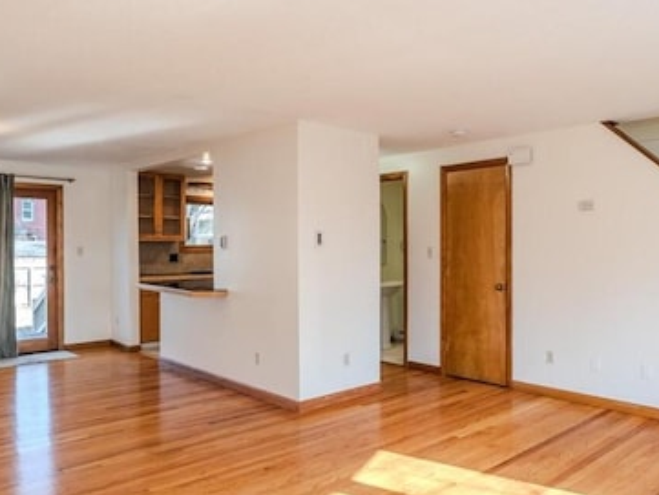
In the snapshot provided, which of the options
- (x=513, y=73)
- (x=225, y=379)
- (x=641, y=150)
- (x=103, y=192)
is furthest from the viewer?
(x=103, y=192)

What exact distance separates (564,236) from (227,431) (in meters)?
3.15

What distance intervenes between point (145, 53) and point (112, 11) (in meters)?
0.54

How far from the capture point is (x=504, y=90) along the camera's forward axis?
366 centimetres

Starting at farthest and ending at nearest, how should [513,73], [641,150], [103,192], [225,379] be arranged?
[103,192] > [225,379] > [641,150] > [513,73]

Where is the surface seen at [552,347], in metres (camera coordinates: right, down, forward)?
(1.96, 0.88, 5.01)

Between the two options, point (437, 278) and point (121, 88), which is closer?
point (121, 88)

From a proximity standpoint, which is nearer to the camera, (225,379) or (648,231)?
(648,231)

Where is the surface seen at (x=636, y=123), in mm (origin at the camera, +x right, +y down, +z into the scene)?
(2755, -1117, 5042)

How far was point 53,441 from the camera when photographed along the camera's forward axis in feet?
13.7

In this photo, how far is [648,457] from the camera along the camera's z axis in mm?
3532

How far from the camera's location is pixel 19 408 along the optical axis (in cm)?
505

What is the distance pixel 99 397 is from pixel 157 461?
1882mm

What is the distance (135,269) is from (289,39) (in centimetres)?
533

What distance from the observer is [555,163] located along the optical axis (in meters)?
4.96

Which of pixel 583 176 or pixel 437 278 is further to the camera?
pixel 437 278

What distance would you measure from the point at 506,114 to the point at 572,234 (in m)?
1.28

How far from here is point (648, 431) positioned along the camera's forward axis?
4012mm

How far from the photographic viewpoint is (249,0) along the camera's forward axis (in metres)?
2.38

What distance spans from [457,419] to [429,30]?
297cm

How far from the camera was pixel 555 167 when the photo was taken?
195 inches

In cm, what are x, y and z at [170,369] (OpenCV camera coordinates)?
(-166, 129, 643)

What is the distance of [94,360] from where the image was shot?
7.00m
